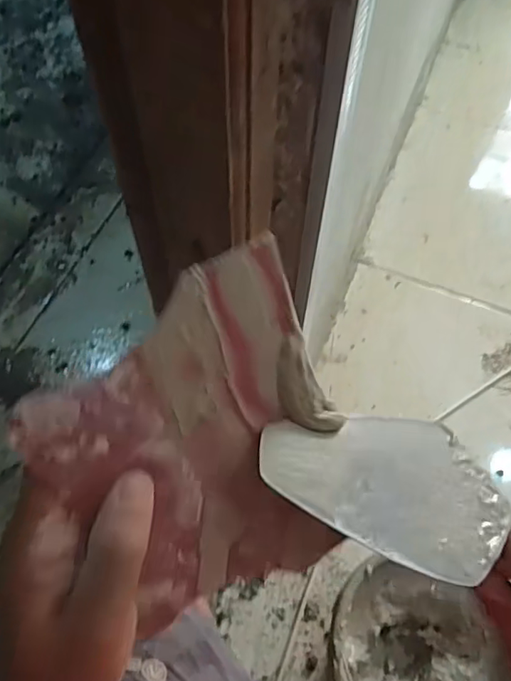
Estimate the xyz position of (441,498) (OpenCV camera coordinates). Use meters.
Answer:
(0.095, 0.080, 0.283)

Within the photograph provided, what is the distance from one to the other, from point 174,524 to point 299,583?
61.5cm

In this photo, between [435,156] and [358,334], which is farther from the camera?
[435,156]

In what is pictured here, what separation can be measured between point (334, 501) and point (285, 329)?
0.280 feet

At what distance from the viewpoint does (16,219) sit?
3.589 ft

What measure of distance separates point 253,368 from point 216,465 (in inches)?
1.98

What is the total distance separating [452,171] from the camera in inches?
46.00

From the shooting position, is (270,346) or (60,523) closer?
(60,523)

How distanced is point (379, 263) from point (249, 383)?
85.2 centimetres

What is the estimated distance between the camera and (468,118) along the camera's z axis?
48.27 inches

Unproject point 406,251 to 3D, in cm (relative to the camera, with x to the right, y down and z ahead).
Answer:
(29.4, -17.3, 107.9)

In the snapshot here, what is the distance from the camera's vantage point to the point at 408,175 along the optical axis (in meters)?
1.168

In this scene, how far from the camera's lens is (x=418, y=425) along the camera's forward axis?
0.316 m

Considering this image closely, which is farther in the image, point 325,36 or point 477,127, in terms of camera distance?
point 477,127

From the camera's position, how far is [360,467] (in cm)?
28.2

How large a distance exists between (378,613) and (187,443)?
1.799ft

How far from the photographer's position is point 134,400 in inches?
9.61

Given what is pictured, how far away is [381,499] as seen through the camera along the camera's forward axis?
274mm

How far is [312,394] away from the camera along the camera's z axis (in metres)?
0.283

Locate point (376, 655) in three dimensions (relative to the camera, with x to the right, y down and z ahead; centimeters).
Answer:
(15.0, 38.8, 69.1)

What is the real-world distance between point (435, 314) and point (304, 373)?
778mm

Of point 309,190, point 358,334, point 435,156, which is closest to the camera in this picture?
point 309,190

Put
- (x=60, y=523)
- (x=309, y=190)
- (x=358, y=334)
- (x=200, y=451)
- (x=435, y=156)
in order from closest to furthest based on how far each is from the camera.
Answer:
(x=60, y=523) < (x=200, y=451) < (x=309, y=190) < (x=358, y=334) < (x=435, y=156)
